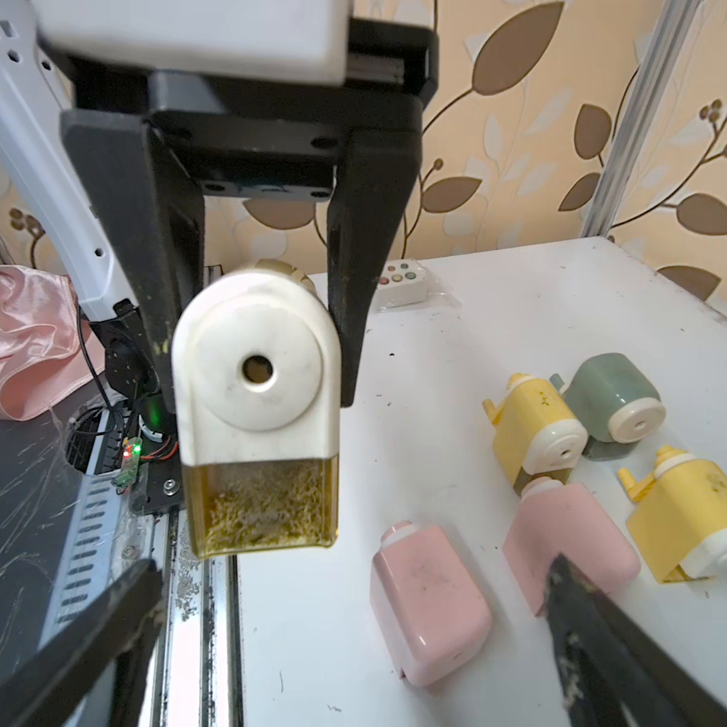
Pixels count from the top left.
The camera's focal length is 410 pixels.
Query: Would the gripper still be short of the pink sharpener at x=560, y=521 after advancing 59 mm in the direction it points?
Result: Yes.
Query: Where along the depth axis is the cream-fronted yellow pencil sharpener at x=701, y=534, counting from the camera?
Result: 285 mm.
Query: Please report the left/right offset of the pink sharpener at x=560, y=521 from the gripper.
Result: 138 mm right.
Query: The cream-fronted yellow pencil sharpener at x=701, y=534 sideways from the fingers: how far?
Result: 241 mm right.
